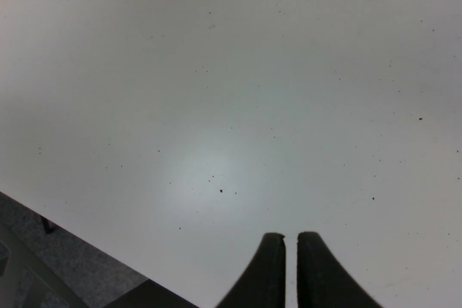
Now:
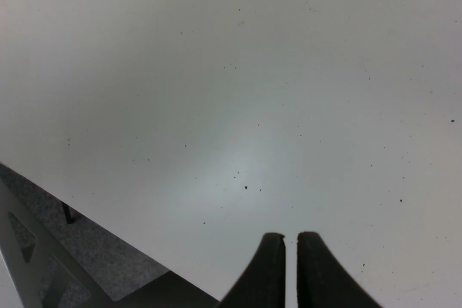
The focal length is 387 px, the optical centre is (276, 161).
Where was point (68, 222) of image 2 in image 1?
[46, 232]
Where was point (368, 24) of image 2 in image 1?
[337, 26]
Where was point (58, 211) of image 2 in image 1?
[36, 222]
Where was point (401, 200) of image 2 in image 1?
[373, 198]
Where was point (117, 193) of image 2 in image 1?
[90, 202]
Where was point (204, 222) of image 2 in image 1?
[180, 228]
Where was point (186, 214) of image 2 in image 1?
[162, 220]
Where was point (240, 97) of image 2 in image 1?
[213, 101]
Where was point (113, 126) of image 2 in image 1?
[85, 133]
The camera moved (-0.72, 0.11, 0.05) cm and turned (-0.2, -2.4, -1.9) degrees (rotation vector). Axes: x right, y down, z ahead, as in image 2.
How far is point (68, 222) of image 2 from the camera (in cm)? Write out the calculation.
Same point in image 1: (46, 232)
Lens distortion: small
Corrected for the turn = (46, 232) rotated by (0.2, 2.4, 1.9) degrees = (65, 222)
Disparity in x = 65 - 68 = -3 px, too small to triangulate
Estimated depth ≈ 166.9 cm
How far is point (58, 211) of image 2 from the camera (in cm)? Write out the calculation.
Same point in image 1: (36, 222)
Lens distortion: small
Corrected for the turn = (36, 222) rotated by (0.2, 2.4, 1.9) degrees = (56, 212)
Disparity in x = 56 - 58 = -2 px, too small to triangulate
Estimated depth ≈ 170.2 cm
